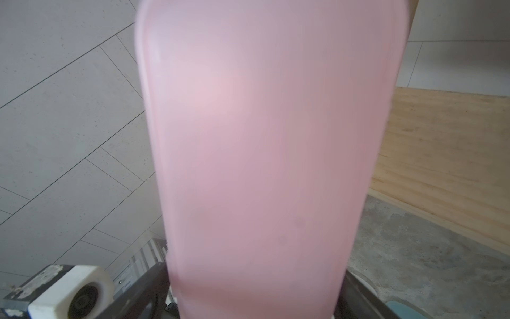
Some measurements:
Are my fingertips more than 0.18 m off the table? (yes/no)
Yes
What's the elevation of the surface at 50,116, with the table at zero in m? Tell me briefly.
Its height is 0.388 m.
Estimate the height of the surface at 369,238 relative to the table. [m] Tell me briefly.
It's 0.000 m up.
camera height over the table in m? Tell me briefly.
It's 0.454 m up.
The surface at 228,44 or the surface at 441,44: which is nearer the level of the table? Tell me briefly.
The surface at 441,44 is lower.
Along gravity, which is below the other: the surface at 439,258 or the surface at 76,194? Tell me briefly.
The surface at 439,258 is lower.
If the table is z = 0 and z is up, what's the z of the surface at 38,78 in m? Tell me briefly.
It's 0.439 m up.
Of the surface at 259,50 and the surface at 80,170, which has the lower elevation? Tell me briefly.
It's the surface at 80,170.
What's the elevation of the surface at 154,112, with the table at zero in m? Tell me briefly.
Its height is 0.433 m.
